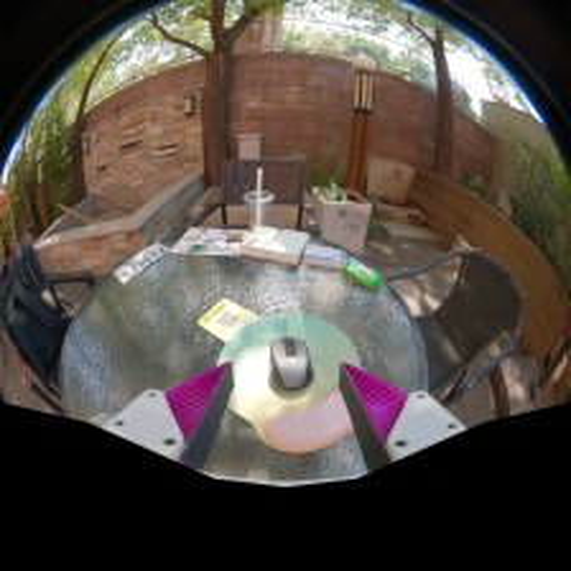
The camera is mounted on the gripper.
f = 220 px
**Measure the round pastel mouse mat at (286, 409) to the yellow sticky note at (225, 319), straight line. [m] Roughly is fine.**
0.2 m

**What depth does the camera see the brick wall at (307, 115) at, in m? Roughly is fine.**
2.5 m

**What's the z-distance of the grey computer mouse at (289, 363) from the camera, in m? Roughly is fine.**
0.3 m

**Roughly how far is the grey computer mouse at (289, 363) from the brick wall at (307, 115) in the actual scene, in m? Roughly is fine.**
3.4 m

**Tell me how far into the scene the yellow sticky note at (225, 319) sits, measured from the camera. [m] Roughly is fine.**
0.4 m

**what's the real distance the spot at (411, 245) to the spot at (195, 164)
[m] Roughly is fine.**
3.1 m

**whats closer to the camera the round pastel mouse mat at (286, 409) or the spot at (195, 164)**
the round pastel mouse mat at (286, 409)

